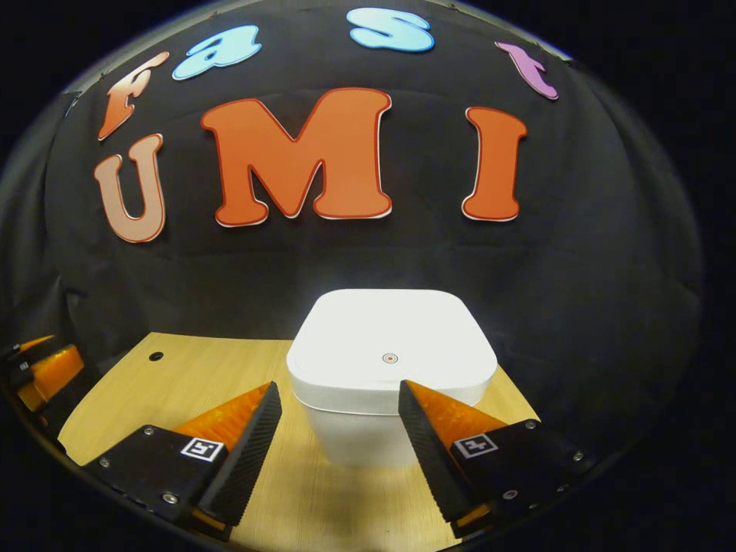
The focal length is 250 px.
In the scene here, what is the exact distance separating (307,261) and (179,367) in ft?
1.572

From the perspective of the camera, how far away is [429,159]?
397 millimetres

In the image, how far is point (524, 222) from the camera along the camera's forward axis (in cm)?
48.2

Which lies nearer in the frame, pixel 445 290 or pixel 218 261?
pixel 218 261

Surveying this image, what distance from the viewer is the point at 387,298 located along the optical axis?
331 mm

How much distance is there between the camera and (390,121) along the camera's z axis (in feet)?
1.155

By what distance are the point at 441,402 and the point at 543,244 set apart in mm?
600

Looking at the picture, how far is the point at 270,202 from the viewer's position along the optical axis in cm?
41.3

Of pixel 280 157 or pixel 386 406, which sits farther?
pixel 280 157

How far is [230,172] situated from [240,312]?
39.2cm

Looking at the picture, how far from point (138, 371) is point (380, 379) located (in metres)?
0.706

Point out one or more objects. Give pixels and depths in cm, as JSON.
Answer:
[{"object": "wooden desktop", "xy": [202, 376], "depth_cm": 45.5}, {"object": "white garbage bin", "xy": [379, 383], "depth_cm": 17.4}]

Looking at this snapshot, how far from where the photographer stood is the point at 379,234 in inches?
18.72

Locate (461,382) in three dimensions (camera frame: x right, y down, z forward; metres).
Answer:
(0.077, 0.093, 0.170)

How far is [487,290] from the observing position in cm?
58.6

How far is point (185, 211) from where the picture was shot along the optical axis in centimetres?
39.5

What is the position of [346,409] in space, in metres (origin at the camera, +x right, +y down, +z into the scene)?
(-0.014, 0.124, 0.177)

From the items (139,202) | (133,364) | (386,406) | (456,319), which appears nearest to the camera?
(386,406)
